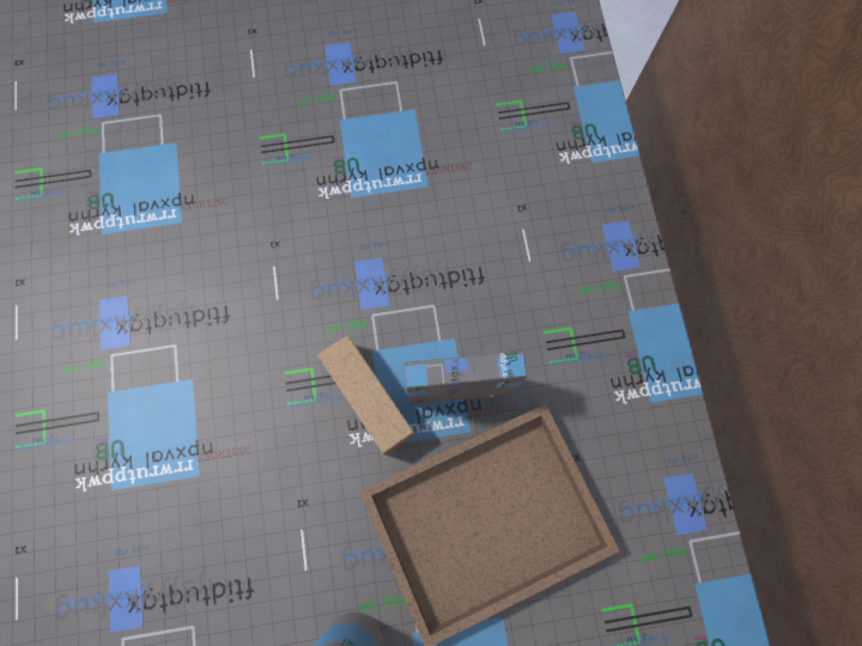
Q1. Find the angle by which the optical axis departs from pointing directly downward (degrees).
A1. 14

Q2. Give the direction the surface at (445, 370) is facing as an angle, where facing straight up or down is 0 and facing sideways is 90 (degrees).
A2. 0

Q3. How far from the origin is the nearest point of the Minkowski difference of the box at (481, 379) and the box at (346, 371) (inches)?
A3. 0.5

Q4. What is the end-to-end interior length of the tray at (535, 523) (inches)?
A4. 6.4

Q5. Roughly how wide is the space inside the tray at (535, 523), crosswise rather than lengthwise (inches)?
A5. 4.7

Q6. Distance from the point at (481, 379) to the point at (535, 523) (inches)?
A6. 6.4

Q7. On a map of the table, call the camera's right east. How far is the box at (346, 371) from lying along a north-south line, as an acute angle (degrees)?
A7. 36

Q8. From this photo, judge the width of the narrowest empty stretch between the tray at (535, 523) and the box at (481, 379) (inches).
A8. 0.9

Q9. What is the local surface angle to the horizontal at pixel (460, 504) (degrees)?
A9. 0

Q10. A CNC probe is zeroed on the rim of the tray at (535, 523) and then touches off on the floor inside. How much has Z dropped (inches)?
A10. 0.8

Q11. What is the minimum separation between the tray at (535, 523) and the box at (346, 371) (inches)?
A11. 0.8

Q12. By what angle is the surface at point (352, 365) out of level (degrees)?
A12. 0

